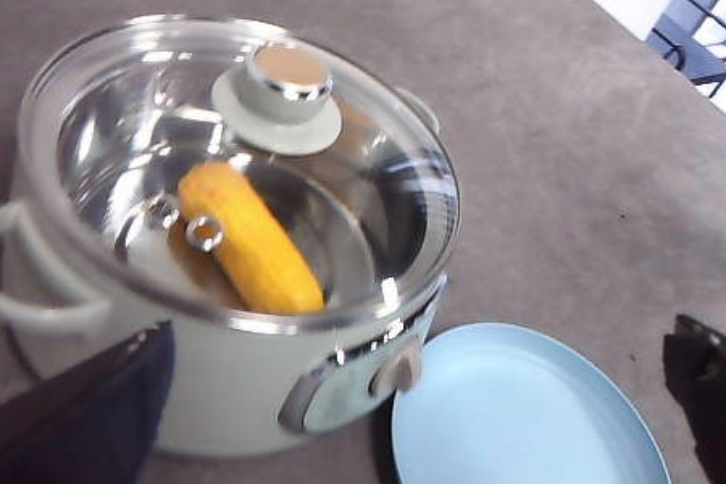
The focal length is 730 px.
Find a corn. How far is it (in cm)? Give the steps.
Pixel: (258, 257)
Endpoints: (221, 264), (279, 222)
Size in the image = √((279 - 221)² + (264 - 222)²) = 72 px
Real size ≈ 4.1 cm
Distance = focal length · real size / size in the image = 730 · 4.1 / 72 = 41.6 cm
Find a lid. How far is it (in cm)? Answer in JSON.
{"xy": [150, 97], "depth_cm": 44.0}
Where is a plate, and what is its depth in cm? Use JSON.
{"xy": [531, 468], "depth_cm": 48.1}
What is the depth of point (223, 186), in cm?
43.9
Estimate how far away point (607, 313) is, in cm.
63.4
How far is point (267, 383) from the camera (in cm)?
34.8
